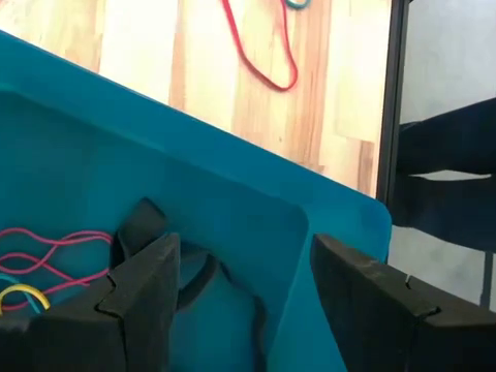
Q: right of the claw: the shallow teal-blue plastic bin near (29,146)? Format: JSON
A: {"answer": false}
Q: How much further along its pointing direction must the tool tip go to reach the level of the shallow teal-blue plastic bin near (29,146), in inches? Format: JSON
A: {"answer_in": 3.4}
